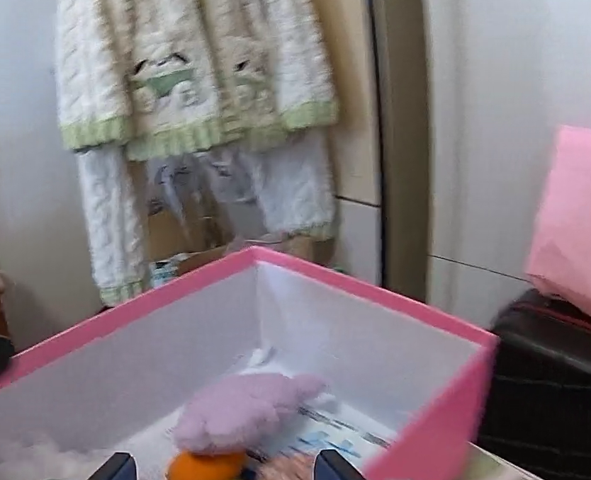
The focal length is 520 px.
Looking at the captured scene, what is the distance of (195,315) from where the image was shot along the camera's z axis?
0.385 m

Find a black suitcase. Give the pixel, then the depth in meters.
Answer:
(582, 403), 0.661 meters

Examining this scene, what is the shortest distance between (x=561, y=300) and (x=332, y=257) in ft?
2.197

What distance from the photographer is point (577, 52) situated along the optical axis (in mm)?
732

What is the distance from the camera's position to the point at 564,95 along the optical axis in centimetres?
77.2

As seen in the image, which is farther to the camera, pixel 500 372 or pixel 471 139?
pixel 471 139

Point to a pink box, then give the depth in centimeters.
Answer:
(87, 372), 32.4 centimeters

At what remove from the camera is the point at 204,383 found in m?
0.408

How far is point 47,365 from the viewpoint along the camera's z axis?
29.9cm

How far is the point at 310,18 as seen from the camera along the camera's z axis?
1.032 meters

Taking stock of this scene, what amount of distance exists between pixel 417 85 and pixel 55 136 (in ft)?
3.248

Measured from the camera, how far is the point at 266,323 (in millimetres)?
434

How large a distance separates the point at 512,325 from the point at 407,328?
0.509m

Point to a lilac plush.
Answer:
[249,413]

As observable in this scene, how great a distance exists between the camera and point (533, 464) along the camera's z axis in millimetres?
730

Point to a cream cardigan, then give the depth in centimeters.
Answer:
[186, 49], 91.4 centimeters

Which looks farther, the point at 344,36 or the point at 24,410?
the point at 344,36

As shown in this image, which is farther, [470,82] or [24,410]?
[470,82]

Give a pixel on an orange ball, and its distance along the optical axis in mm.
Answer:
(205,473), 288 mm

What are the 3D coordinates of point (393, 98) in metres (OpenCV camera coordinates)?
(0.221, -0.318, 1.135)

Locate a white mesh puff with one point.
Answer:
[33,454]

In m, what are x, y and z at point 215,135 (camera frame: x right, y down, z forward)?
(-0.144, -0.198, 0.972)

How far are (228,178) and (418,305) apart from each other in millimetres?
1160
